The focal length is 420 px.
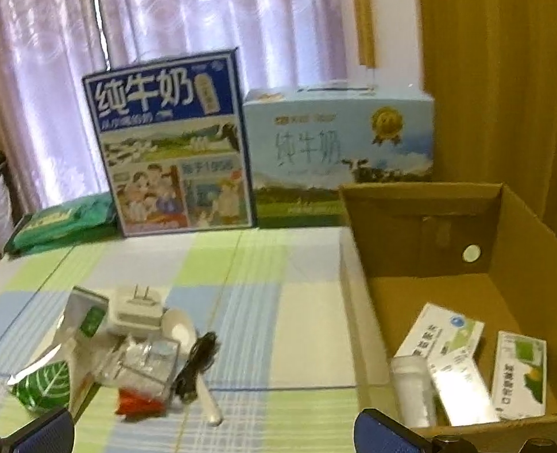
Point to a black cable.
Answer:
[194,363]

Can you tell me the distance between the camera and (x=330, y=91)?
2.069ft

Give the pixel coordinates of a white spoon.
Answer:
(184, 336)

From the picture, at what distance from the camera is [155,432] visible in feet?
1.151

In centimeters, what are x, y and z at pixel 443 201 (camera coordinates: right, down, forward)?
(19.7, -3.6, 48.9)

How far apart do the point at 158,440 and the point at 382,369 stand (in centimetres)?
22.1

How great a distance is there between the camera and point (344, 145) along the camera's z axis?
24.10 inches

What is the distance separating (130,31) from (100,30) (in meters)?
0.107

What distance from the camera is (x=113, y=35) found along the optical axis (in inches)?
54.56

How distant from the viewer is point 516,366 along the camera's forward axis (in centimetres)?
35.0

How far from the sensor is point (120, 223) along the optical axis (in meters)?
0.678

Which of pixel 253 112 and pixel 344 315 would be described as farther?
pixel 253 112

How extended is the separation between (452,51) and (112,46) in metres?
1.205

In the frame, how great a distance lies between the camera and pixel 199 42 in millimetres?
1442

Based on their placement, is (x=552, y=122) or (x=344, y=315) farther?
(x=552, y=122)

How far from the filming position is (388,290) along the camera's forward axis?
1.700 ft

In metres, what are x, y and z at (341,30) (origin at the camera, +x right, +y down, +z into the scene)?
(0.237, -0.688, 1.386)

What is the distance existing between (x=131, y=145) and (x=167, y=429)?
42.5cm

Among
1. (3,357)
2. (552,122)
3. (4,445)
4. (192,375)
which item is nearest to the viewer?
(4,445)
